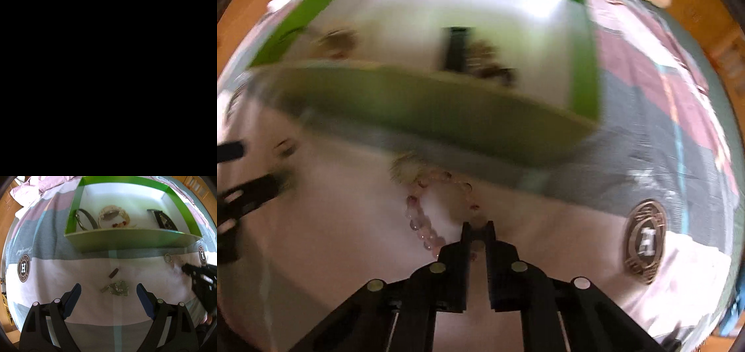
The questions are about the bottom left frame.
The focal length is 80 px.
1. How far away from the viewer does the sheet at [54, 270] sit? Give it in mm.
148 millimetres
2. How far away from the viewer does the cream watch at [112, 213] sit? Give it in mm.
148 millimetres
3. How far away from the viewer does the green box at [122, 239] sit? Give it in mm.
116 millimetres
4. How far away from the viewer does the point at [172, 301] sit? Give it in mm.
133 millimetres
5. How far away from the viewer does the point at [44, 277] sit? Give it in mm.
142 millimetres
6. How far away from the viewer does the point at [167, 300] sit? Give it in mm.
135 millimetres
